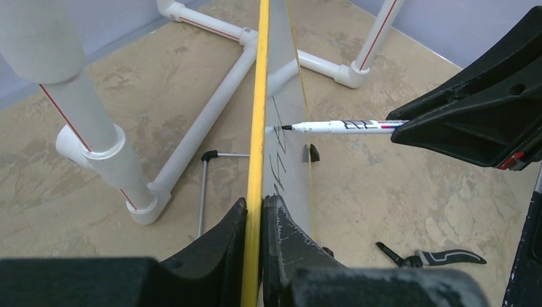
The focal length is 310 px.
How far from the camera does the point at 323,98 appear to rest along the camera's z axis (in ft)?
1.811

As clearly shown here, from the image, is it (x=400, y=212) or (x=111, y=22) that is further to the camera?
(x=111, y=22)

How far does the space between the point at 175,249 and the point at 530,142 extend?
1.201 feet

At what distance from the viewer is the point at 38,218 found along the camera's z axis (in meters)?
0.380

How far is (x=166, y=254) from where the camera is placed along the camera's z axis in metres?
0.380

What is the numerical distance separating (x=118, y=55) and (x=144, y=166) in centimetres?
22.6

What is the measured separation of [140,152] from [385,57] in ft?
1.657

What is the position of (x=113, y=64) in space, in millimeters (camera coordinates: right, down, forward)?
(-262, -148, 521)

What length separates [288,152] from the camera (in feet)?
0.730

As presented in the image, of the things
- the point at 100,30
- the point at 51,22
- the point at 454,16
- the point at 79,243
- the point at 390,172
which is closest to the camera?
the point at 51,22

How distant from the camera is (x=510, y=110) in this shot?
19.9 cm

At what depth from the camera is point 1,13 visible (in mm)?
127

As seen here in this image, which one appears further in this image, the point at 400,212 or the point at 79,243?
the point at 400,212

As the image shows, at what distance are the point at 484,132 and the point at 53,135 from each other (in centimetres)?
50.5

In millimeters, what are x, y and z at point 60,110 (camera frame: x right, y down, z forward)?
(-126, -26, 187)

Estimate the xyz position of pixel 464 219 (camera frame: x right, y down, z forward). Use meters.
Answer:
(0.294, 0.101, 0.467)

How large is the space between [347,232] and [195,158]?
23.8 cm

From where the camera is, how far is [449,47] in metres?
0.704

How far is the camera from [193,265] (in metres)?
0.070

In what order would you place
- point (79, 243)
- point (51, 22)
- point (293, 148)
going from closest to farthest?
point (51, 22) → point (293, 148) → point (79, 243)

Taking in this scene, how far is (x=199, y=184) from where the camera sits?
1.421ft

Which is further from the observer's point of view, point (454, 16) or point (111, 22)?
point (454, 16)

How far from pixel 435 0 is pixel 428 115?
596 mm
